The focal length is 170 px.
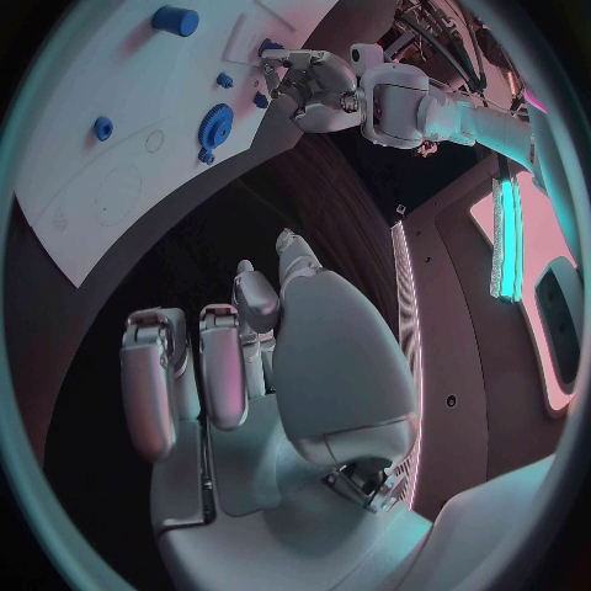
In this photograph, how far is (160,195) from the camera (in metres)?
0.177

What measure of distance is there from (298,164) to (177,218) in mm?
1290

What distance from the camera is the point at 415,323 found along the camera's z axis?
1.296 meters

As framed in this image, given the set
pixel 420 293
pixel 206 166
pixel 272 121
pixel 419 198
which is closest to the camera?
pixel 206 166

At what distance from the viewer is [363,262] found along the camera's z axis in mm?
1382

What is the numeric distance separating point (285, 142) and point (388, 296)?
4.928 feet

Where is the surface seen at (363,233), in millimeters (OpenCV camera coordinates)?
(789, -533, 1639)

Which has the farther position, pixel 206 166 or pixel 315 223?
pixel 315 223

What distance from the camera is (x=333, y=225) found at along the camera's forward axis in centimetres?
124.0

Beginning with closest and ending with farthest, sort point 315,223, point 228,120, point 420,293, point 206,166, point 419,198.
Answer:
point 228,120, point 206,166, point 315,223, point 420,293, point 419,198

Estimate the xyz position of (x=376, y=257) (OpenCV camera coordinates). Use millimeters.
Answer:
(919, -320, 1628)

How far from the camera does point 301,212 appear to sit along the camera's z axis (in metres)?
1.027

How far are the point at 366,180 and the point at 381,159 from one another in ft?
1.322

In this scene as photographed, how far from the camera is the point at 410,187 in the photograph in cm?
219.3

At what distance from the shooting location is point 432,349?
1.031m

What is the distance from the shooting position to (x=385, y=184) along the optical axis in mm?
2366

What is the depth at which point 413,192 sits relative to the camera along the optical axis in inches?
86.96

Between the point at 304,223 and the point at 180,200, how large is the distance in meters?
0.853

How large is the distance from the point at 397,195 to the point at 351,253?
207.5 cm

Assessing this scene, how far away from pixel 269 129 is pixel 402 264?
7.157ft

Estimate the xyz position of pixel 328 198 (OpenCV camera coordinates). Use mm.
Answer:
(336, -686, 1364)

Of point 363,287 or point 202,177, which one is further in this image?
point 363,287

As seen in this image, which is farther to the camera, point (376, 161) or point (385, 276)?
point (376, 161)
